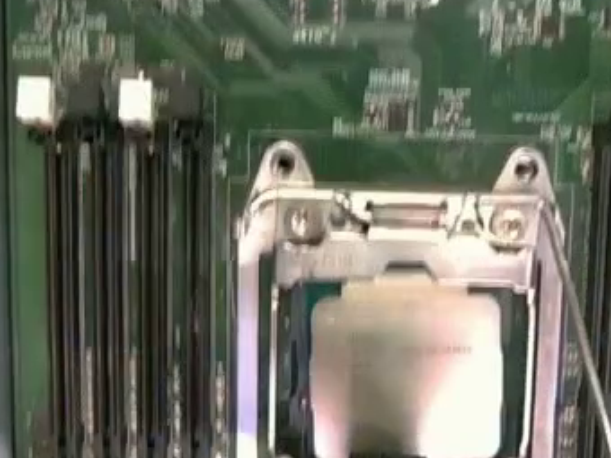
Does the photo show a chip? yes
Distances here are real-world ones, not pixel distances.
Give an estimate of the distance between point column 79, row 451 and point column 72, row 349. 25 mm
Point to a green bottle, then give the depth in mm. no green bottle visible
What's the depth to point column 392, row 363? 162 mm
